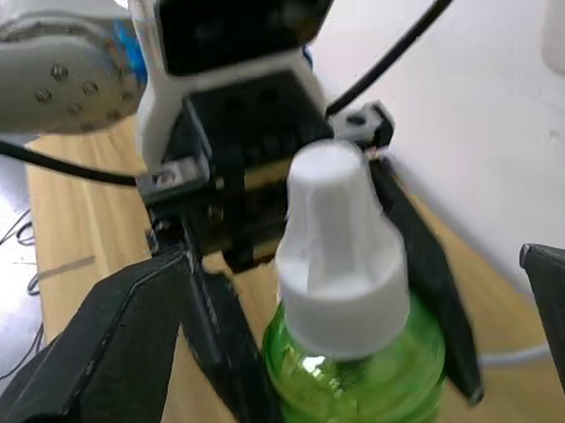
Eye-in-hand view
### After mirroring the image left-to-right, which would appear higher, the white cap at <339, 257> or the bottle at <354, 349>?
the white cap

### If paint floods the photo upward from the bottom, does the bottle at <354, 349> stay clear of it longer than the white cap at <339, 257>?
no

